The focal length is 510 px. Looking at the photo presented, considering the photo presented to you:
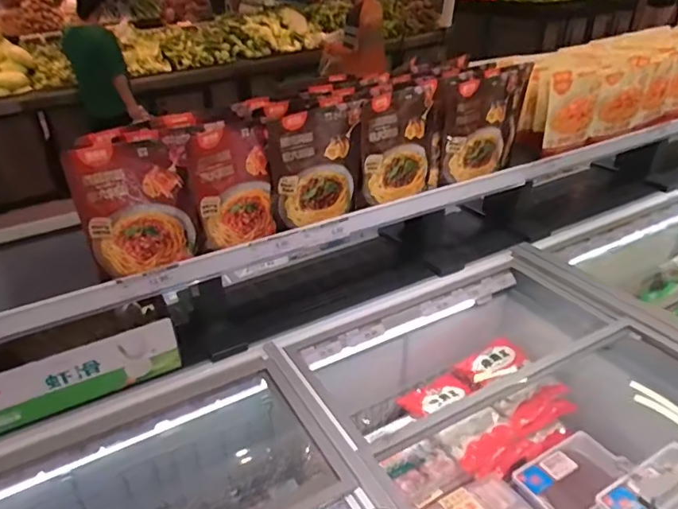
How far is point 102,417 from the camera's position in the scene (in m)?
0.89

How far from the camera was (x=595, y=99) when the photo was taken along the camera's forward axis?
50.06 inches

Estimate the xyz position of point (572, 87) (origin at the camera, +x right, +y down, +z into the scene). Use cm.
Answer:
(52.4, -37.8, 120.5)

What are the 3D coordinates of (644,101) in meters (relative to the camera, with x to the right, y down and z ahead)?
(0.766, -0.387, 1.362)

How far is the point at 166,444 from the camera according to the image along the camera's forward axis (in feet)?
3.12

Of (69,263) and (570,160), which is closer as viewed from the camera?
(69,263)

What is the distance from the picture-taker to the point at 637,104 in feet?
4.43

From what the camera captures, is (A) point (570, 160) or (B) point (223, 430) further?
(A) point (570, 160)

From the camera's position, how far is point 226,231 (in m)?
0.85

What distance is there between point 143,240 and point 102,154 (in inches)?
5.62

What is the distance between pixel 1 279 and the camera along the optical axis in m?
0.99

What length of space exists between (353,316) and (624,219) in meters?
0.93

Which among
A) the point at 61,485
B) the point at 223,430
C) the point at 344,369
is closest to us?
the point at 61,485

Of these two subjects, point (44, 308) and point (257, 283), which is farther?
point (257, 283)

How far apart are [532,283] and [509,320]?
118 mm

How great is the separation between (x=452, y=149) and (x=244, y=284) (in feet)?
1.83

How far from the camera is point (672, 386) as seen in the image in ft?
3.55

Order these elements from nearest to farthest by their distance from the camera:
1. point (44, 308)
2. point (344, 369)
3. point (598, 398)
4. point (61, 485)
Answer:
point (44, 308) → point (61, 485) → point (344, 369) → point (598, 398)

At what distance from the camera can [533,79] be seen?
1334mm

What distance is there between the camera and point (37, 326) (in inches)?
28.71

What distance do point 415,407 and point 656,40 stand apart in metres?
1.30

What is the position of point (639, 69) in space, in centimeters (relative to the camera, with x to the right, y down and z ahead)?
(73.7, -45.7, 133.1)

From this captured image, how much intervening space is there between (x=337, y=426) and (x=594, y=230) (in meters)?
1.02
